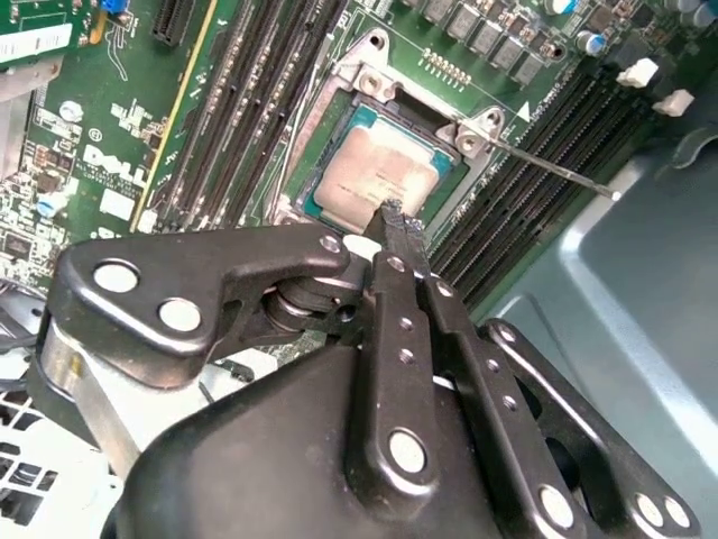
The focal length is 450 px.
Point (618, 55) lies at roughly 15.1cm from the camera.
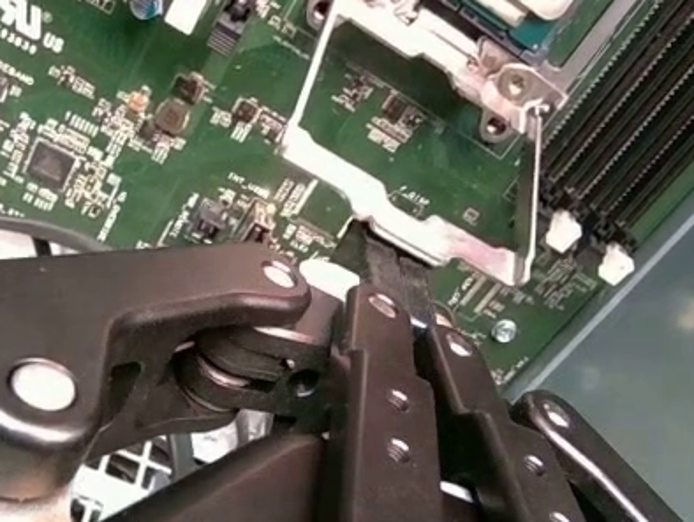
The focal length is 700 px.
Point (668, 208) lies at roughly 21.2cm from the camera.
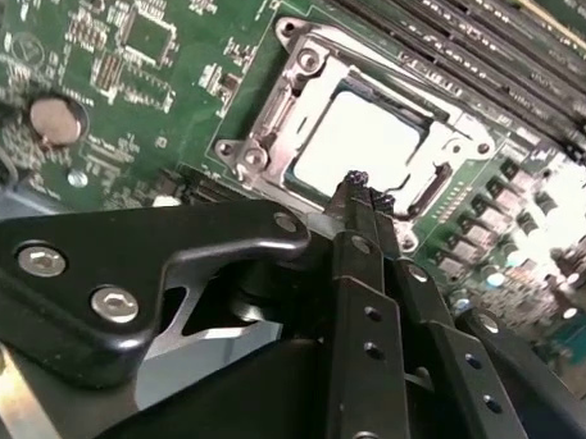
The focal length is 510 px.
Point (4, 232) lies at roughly 7.6cm from the camera.
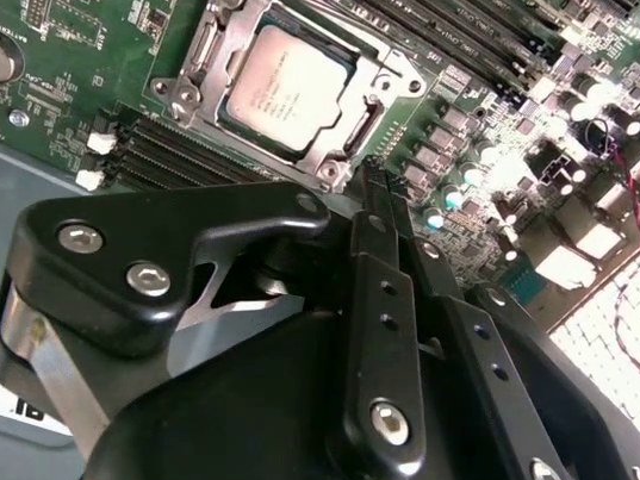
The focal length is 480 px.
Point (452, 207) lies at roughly 23.1cm from the camera.
